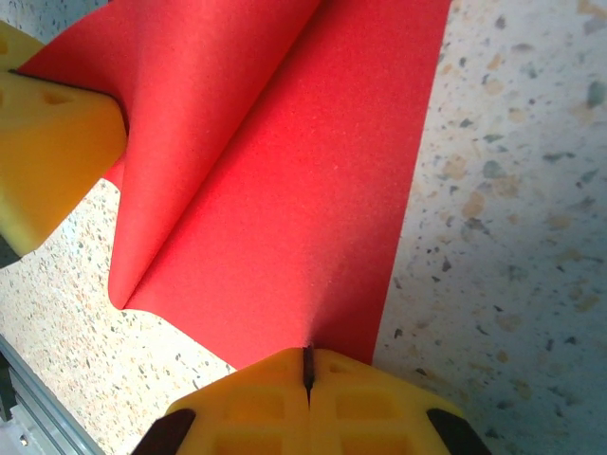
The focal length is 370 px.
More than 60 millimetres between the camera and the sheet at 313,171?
yes
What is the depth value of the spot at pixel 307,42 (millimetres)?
approx. 71 millimetres
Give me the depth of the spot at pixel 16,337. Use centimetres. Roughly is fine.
approx. 27 centimetres
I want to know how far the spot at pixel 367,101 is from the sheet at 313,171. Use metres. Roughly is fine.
approx. 0.02 metres
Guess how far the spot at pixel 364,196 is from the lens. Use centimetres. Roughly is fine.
approx. 7 centimetres
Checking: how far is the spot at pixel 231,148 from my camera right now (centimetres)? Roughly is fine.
approx. 9 centimetres
